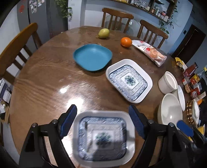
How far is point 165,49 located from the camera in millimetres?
1137

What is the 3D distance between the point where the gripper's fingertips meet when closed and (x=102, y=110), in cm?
7.5

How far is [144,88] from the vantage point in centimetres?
25.6

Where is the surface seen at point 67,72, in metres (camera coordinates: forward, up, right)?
(0.237, 0.038, -0.120)

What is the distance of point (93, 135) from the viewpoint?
160mm

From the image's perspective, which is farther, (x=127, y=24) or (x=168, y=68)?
(x=127, y=24)

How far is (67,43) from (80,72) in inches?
7.99

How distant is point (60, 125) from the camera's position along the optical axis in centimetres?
6.6

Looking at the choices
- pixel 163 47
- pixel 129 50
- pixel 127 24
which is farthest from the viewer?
pixel 163 47

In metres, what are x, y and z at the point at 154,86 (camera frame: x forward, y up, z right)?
(0.277, -0.007, 0.204)

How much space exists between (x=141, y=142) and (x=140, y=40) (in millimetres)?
613

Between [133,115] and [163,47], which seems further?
[163,47]

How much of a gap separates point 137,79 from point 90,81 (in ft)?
0.542

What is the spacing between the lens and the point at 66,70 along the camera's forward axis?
242 millimetres

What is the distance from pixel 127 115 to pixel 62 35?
20.41 inches

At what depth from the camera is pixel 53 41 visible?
0.323m

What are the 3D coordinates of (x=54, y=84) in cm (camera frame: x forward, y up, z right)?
(20.8, 0.0, -15.1)

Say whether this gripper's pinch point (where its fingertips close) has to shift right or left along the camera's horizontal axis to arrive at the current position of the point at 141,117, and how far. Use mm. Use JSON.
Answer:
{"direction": "right", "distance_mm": 44}

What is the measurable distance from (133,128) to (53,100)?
232mm

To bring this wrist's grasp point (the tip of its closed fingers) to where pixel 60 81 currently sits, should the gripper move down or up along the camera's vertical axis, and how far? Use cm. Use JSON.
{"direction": "up", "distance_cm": 4.3}

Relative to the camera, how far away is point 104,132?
16.8 centimetres

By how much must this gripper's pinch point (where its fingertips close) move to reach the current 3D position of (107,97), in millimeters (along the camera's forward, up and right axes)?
(90, 0, 11)

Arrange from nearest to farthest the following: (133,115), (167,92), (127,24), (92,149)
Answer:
(133,115) < (92,149) < (167,92) < (127,24)

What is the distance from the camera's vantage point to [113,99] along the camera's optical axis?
0.219m

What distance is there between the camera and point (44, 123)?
0.147 meters

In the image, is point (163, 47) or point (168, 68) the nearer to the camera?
point (168, 68)

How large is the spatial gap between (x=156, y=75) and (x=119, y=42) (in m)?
0.260
